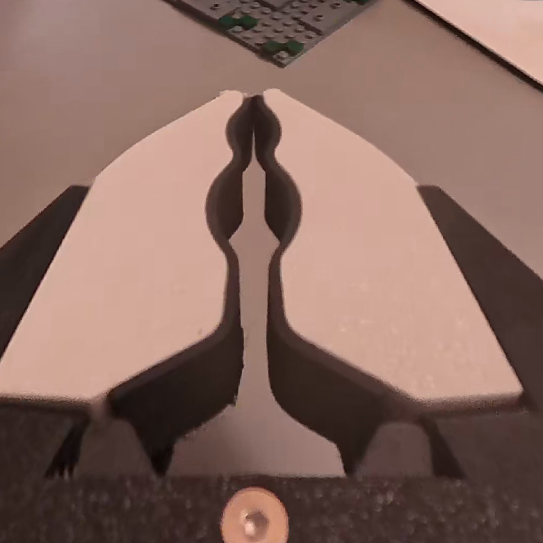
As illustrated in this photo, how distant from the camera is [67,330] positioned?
0.075m

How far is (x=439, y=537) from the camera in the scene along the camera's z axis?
0.057 metres

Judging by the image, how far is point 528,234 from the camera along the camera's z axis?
0.229 metres

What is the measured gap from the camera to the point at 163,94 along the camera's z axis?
0.257 m

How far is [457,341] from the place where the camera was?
2.95 inches
